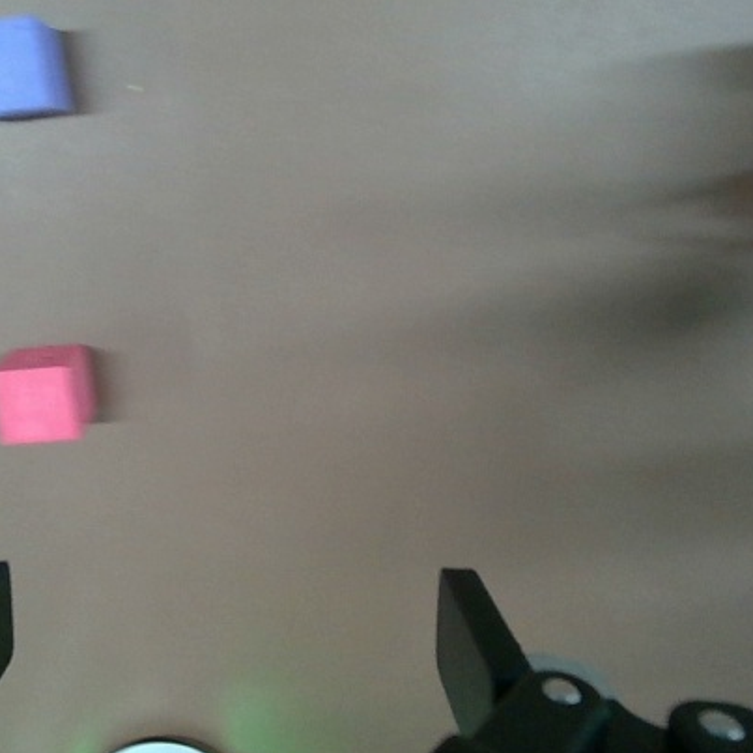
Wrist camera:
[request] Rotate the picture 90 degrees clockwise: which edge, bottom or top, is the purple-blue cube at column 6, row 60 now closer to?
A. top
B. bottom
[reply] A
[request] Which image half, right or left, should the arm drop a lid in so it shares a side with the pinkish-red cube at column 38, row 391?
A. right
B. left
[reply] B
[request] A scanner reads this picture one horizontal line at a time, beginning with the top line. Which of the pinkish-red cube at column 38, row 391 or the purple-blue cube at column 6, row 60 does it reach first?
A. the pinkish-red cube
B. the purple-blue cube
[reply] B
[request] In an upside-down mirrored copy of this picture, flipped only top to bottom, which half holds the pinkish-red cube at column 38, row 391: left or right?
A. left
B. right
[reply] A
